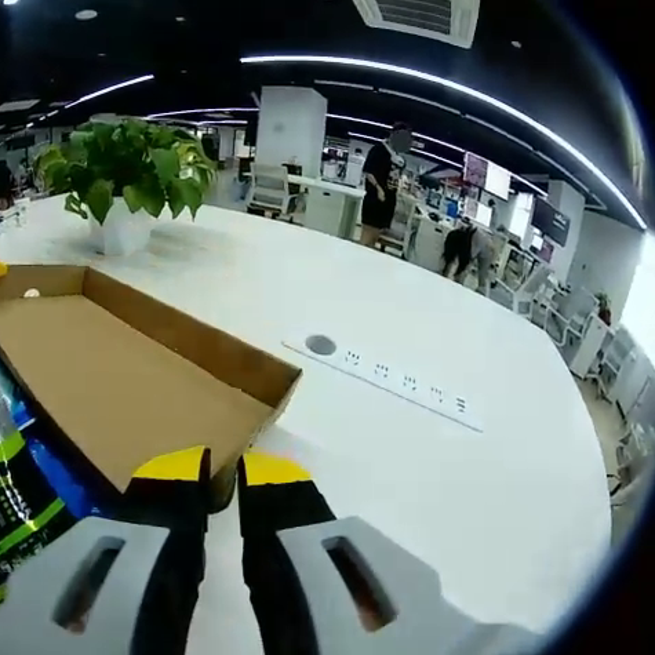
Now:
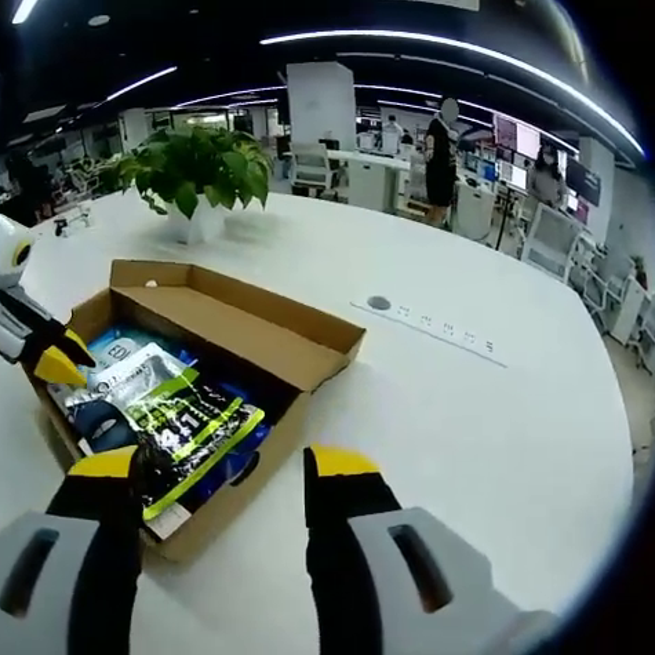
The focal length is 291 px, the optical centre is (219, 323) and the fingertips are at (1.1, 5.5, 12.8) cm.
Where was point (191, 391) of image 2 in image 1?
[5, 472]
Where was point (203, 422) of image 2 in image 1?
[9, 524]
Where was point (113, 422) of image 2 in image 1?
out of view
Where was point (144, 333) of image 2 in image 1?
[0, 365]
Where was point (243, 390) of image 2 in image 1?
[80, 481]
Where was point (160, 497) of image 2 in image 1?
out of view
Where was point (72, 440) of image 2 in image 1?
out of view
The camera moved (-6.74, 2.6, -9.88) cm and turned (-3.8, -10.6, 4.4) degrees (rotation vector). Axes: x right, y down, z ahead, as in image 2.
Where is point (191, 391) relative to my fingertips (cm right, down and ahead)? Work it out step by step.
In image 1: (5, 472)
Lens distortion: too large to triangulate
Estimated depth ≈ 24.4 cm
Right of the camera ≈ -2.4 cm
Down from the camera ≈ 5.9 cm
Offset = (right, down, depth) - fingertips = (-2.4, 5.9, 24.4) - (1.1, 5.5, 12.8) = (-3.5, 0.4, 11.6) cm
Between the fingers? no
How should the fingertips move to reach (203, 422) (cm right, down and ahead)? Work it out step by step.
In image 1: (9, 524)
Lens distortion: too large to triangulate
Estimated depth ≈ 21.5 cm
Right of the camera ≈ -1.3 cm
Down from the camera ≈ 7.7 cm
Offset = (right, down, depth) - fingertips = (-1.3, 7.7, 21.5) - (1.1, 5.5, 12.8) = (-2.4, 2.2, 8.7) cm
Between the fingers? no
